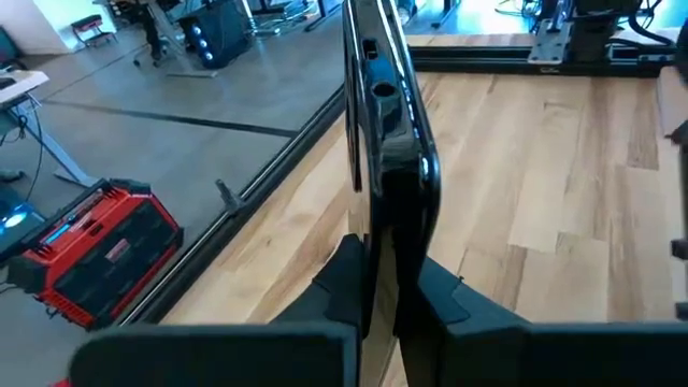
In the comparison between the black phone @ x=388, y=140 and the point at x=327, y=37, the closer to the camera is the black phone @ x=388, y=140.
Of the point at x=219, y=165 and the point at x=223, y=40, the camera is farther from the point at x=223, y=40.
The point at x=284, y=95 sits 10 feet from the camera.
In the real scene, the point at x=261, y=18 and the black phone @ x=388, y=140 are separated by 17 feet, point to point.
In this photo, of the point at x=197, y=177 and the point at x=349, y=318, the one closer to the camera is the point at x=349, y=318.
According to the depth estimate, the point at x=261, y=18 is 15 feet from the camera.
